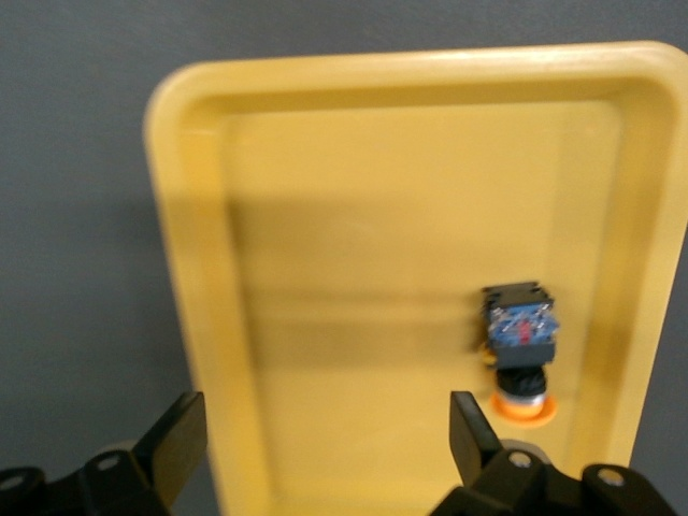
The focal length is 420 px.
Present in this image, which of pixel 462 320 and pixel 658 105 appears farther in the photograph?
pixel 462 320

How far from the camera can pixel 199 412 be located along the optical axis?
14.6 cm

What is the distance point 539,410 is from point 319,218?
170mm

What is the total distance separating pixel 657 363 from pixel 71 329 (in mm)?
390

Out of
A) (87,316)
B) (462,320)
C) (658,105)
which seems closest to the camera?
(658,105)

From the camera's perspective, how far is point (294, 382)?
283 millimetres

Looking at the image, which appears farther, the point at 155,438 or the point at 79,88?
the point at 79,88

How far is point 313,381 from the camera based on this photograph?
282 mm

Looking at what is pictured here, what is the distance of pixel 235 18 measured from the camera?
21.4 cm

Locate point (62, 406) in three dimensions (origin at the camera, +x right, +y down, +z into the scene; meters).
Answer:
(-0.217, 0.113, 0.315)

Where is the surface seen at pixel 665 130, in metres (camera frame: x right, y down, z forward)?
(0.148, -0.060, 0.191)

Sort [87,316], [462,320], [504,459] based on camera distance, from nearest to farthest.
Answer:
[504,459] → [462,320] → [87,316]

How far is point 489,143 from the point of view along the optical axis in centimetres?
22.1

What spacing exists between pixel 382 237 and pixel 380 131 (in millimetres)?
59

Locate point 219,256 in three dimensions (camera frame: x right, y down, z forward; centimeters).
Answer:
(-7.5, -0.2, 24.4)

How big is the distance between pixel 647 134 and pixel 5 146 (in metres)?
0.355

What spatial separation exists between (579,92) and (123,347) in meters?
0.320

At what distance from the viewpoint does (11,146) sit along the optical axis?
24.8 centimetres

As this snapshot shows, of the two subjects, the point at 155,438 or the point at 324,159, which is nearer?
the point at 155,438

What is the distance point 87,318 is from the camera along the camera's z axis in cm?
28.5

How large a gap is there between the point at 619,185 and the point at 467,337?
4.71 inches

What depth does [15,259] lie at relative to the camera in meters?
0.275

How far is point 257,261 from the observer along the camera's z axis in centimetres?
25.4
